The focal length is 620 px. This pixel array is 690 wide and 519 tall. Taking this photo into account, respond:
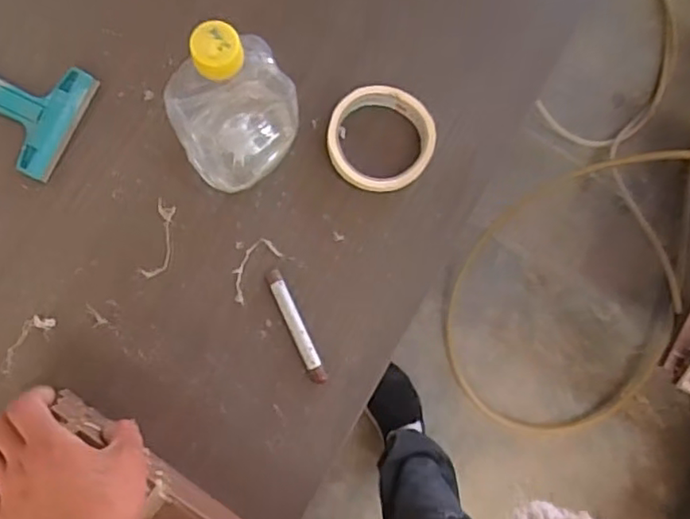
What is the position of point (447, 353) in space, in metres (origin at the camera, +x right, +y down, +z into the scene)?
(0.194, 0.179, 1.185)

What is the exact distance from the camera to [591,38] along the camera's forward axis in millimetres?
1255

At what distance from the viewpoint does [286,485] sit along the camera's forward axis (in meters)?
0.524

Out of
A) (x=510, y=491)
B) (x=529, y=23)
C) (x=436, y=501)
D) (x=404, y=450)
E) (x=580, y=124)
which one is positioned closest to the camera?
(x=529, y=23)

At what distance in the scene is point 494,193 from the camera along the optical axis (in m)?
1.175

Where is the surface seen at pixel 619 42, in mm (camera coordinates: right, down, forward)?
(545, -430, 1255)

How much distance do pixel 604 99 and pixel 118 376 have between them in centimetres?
112.5

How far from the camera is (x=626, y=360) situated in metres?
1.195

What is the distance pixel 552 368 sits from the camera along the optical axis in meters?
1.186

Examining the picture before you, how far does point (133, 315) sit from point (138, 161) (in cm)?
13.6

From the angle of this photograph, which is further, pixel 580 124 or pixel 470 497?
pixel 580 124

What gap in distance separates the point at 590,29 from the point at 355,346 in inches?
39.56

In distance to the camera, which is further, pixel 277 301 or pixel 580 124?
pixel 580 124

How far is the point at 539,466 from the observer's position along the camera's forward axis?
1.166 meters

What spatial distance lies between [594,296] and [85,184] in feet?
3.254

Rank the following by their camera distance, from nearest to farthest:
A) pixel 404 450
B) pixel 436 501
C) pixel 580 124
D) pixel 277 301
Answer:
pixel 277 301 → pixel 436 501 → pixel 404 450 → pixel 580 124

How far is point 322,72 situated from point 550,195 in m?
0.757

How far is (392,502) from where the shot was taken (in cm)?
99.4

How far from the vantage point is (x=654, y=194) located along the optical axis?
1.214m

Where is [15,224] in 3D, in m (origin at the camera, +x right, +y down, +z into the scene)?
(-0.288, -0.030, 0.539)

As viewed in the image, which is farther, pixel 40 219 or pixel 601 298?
pixel 601 298

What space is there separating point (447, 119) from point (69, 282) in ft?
1.207

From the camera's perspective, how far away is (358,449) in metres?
1.257
